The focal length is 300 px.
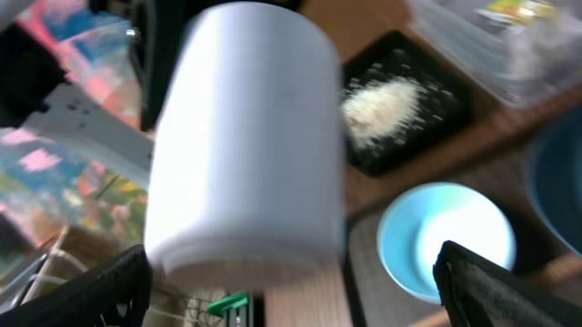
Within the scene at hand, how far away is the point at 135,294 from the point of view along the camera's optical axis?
9.3 centimetres

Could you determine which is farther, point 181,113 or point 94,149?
point 94,149

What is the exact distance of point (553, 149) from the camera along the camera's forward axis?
0.273 metres

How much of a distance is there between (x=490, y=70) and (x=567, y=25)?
94 millimetres

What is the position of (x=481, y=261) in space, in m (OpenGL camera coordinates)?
(0.051, -0.026, -0.077)

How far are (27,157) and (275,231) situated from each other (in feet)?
5.081

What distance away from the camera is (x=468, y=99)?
389 millimetres

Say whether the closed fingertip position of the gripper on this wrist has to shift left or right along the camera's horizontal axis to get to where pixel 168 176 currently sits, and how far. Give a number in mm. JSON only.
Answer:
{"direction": "left", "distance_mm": 32}

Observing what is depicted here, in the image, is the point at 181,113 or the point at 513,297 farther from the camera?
the point at 181,113

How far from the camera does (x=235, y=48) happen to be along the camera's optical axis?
0.307 ft

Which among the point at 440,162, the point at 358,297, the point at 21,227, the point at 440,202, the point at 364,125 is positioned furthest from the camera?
the point at 21,227

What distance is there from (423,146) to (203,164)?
0.384 meters

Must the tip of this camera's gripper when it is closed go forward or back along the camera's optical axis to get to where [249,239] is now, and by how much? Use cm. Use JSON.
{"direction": "back", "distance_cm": 2.4}

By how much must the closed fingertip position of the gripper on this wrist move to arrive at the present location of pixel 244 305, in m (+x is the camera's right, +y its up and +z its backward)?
(-0.065, -0.179, -0.342)

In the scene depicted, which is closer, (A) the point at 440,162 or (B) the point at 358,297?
(B) the point at 358,297

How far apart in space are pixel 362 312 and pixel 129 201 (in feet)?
4.302

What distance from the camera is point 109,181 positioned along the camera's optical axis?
129.5 cm

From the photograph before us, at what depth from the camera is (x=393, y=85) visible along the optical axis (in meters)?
0.519

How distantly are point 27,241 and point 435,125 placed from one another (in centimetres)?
179.4

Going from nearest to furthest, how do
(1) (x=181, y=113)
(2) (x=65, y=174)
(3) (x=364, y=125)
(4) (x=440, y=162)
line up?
(1) (x=181, y=113), (4) (x=440, y=162), (3) (x=364, y=125), (2) (x=65, y=174)

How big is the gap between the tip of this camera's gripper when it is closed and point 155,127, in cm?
6.5

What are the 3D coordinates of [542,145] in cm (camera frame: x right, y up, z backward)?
(23.5, 1.5, -27.0)

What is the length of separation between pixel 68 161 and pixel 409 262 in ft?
4.545

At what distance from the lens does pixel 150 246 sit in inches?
3.19

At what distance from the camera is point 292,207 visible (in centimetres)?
7.6

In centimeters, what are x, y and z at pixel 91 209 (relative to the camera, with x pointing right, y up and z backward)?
(-92.4, -22.3, -137.5)

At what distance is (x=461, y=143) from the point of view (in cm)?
38.0
